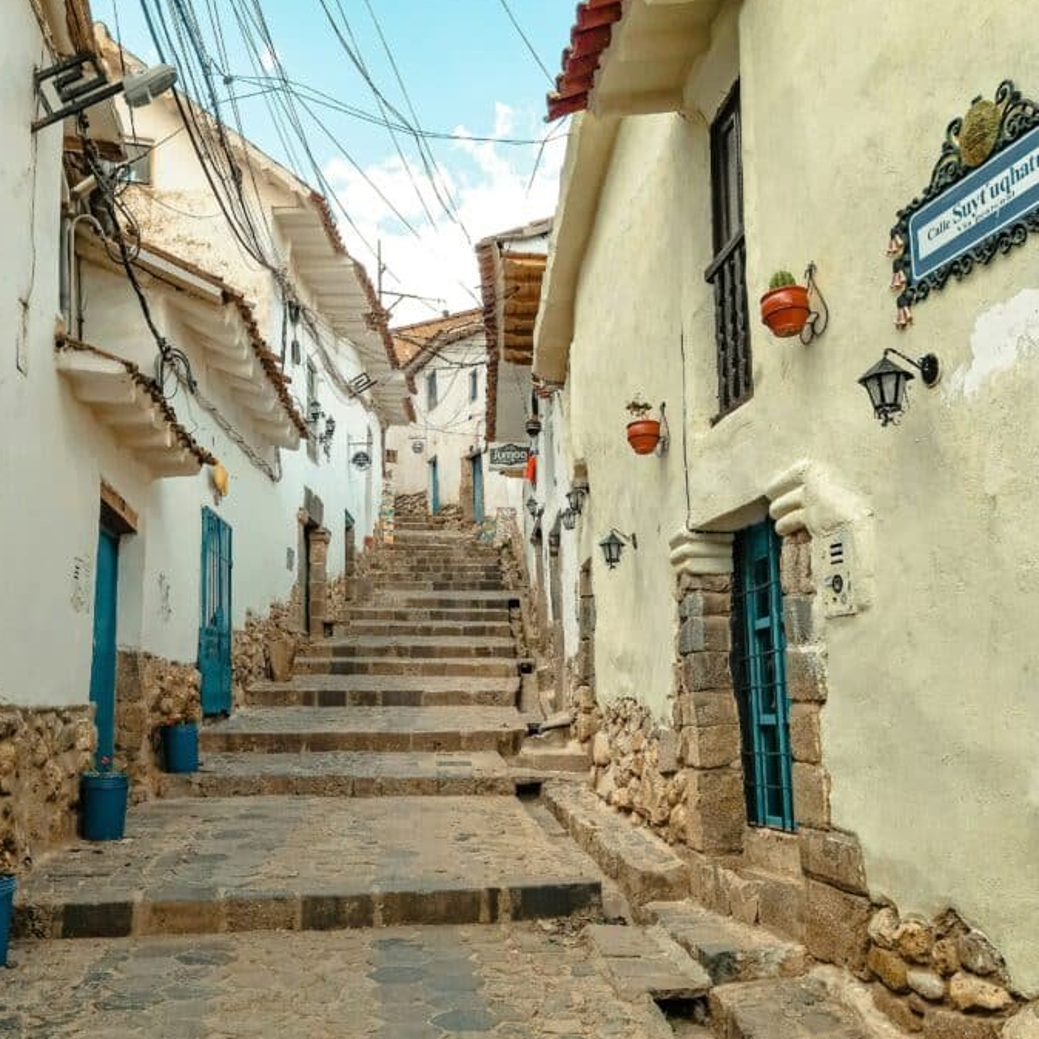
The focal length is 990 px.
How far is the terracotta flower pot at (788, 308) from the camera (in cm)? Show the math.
Endpoints: (786, 285), (785, 339)
Physical span ≈ 20.7 cm
Apparent span = √((786 - 785)² + (339 - 285)²) = 54 px
Depth = focal length · physical span / apparent span = 990 · 20.7 / 54 = 379.5 cm
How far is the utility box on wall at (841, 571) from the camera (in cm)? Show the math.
Endpoints: (835, 526), (842, 617)
Physical span ≈ 33.6 cm
Apparent span = √((842 - 835)² + (617 - 526)²) = 91 px
Depth = focal length · physical span / apparent span = 990 · 33.6 / 91 = 365.5 cm
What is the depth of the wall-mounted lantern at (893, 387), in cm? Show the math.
Endpoints: (872, 410), (936, 355)
Physical span ≈ 27.4 cm
Apparent span = √((936 - 872)² + (410 - 355)²) = 84 px
Depth = focal length · physical span / apparent span = 990 · 27.4 / 84 = 322.9 cm
